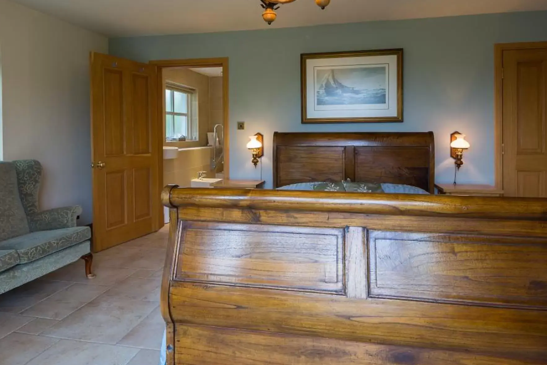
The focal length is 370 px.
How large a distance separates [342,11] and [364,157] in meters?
1.49

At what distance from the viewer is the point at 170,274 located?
169 cm

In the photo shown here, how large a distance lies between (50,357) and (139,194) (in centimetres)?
248

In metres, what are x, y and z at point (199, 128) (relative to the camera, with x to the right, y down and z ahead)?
(-1.46, -1.12, 7.42)

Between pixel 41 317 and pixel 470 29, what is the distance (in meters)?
4.42

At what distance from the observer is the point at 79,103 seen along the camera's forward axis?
421 centimetres

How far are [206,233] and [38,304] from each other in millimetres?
1915

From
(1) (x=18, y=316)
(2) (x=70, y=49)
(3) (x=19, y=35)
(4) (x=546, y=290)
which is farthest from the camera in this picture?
(2) (x=70, y=49)

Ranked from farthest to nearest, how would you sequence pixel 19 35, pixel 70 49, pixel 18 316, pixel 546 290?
pixel 70 49, pixel 19 35, pixel 18 316, pixel 546 290

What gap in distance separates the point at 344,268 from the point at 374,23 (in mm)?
3237

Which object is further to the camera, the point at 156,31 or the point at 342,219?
the point at 156,31

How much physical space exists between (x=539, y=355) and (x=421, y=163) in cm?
252

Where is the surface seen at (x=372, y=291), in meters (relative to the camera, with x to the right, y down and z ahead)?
(0.38, 0.41, 1.48)

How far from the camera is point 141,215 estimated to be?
4.56 m

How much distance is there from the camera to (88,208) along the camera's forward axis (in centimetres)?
440

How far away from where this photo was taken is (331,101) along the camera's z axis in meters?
4.05

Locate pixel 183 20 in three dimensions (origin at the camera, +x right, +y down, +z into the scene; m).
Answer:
(-0.95, -1.74, 3.83)

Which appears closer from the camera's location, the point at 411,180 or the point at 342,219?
the point at 342,219

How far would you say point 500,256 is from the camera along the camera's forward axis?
1.38 m

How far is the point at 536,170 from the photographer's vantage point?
146 inches

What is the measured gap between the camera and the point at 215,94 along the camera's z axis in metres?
7.86

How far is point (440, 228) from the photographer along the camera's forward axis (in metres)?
1.42
